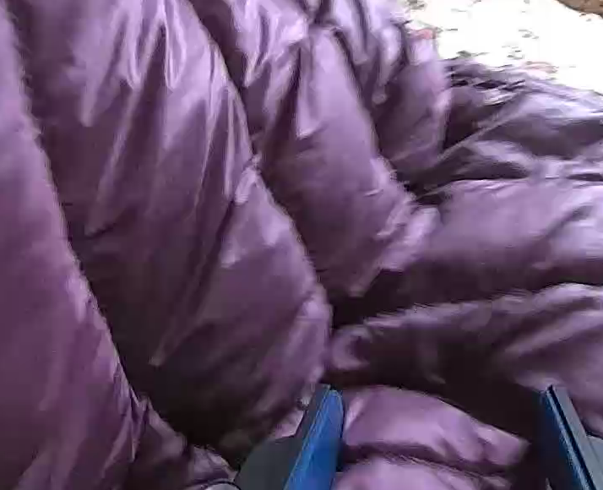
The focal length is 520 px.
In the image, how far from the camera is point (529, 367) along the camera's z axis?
11.6 cm

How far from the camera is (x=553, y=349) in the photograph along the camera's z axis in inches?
4.54

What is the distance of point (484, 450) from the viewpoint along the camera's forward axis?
0.340 ft

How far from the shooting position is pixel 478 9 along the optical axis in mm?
385

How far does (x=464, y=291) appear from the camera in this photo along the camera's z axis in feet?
0.450

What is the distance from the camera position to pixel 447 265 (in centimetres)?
14.1

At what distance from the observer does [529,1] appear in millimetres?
531
